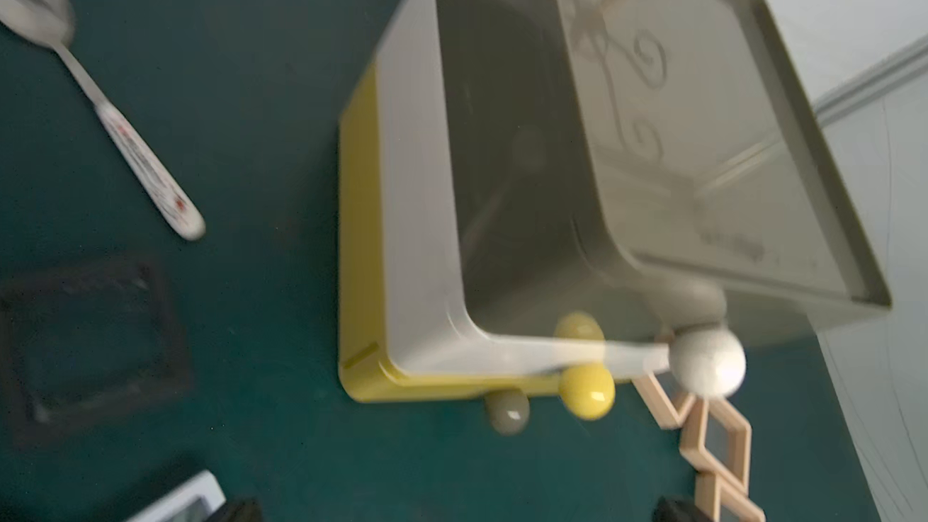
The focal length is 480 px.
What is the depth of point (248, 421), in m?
0.253
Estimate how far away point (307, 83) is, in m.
0.350
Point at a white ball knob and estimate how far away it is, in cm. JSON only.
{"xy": [705, 348], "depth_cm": 18.6}
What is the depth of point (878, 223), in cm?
66.3
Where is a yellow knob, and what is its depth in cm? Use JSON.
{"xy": [587, 380], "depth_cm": 24.4}
